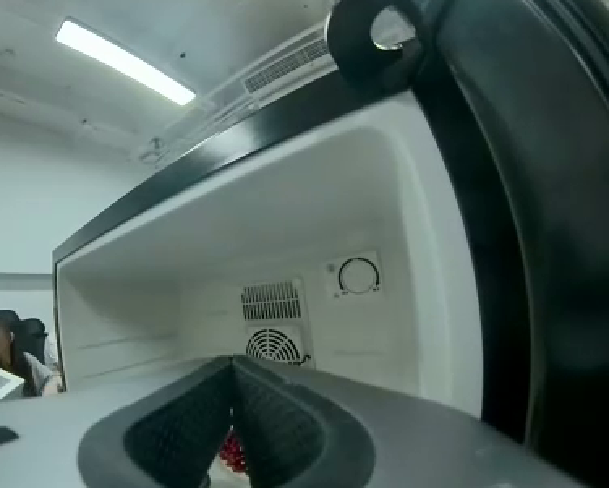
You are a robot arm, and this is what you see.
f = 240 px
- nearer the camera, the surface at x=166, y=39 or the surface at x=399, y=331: The surface at x=399, y=331
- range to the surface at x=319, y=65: 1.9 metres
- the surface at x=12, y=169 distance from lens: 1.2 metres
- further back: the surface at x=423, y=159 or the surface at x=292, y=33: The surface at x=292, y=33
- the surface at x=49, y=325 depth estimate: 1.4 metres
